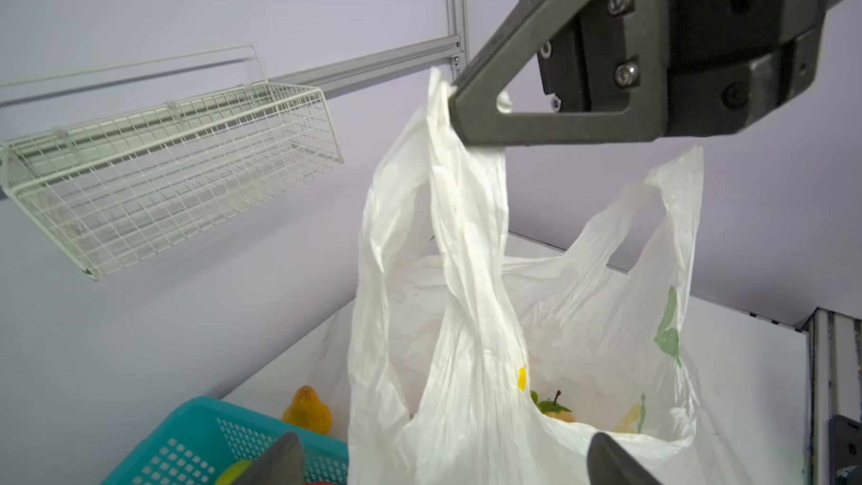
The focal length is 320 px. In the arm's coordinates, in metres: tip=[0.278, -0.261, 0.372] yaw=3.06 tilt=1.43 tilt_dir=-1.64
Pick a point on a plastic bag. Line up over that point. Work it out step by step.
Plastic bag: pixel (444, 334)
Where the gripper would land: below the picture
Gap right in the picture ≈ 0.001 m
Gap up in the picture ≈ 0.042 m
Picture right, in the arm's axes = (cos(yaw), sin(yaw)) = (cos(3.06), sin(3.06)) = (-0.997, 0.082)
Picture up, in the arm's axes = (-sin(yaw), cos(yaw)) = (-0.082, -0.997)
Move = gap right × picture right + gap up × picture up = 0.001 × (-0.997, 0.082) + 0.042 × (-0.082, -0.997) = (-0.004, -0.042) m
New position = tip + move = (0.278, -0.261) + (-0.004, -0.042) = (0.274, -0.303) m
Distance to move = √((-0.004)² + (-0.042)²) = 0.042 m
Lined up to begin with (within 0.02 m)? 0.042 ≥ 0.02, so no
